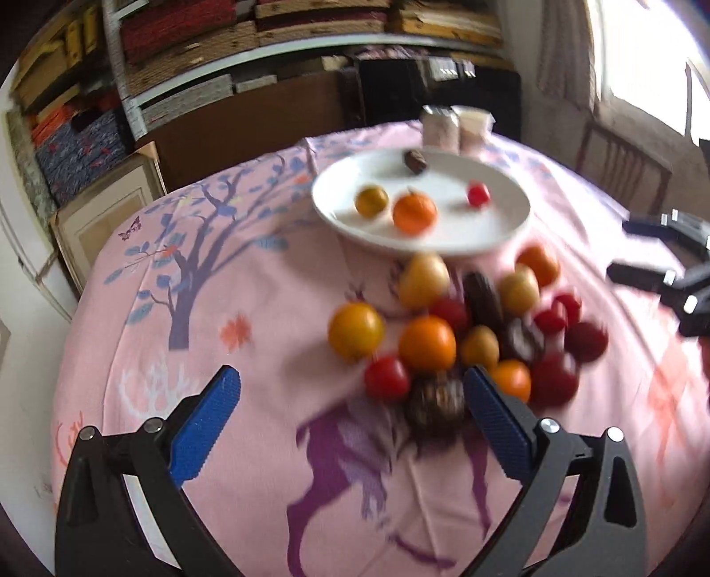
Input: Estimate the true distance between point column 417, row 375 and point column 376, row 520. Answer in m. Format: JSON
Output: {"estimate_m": 0.09}
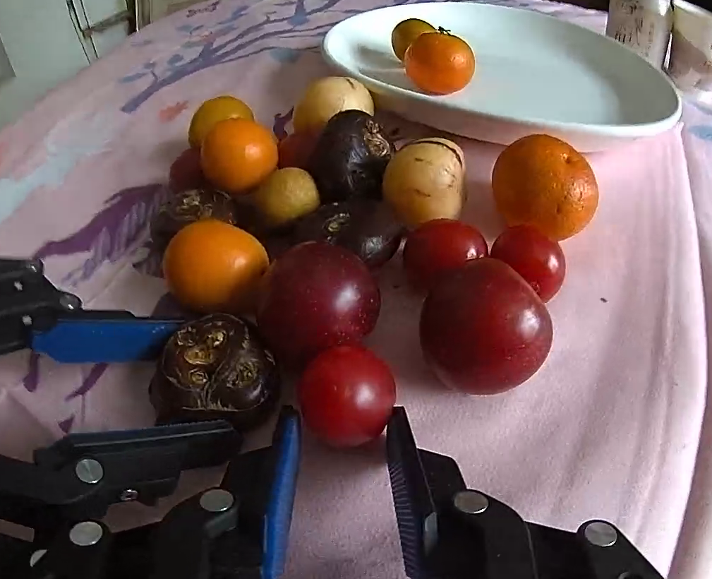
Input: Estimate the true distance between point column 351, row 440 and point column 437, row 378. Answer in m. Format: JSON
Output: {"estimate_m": 0.04}
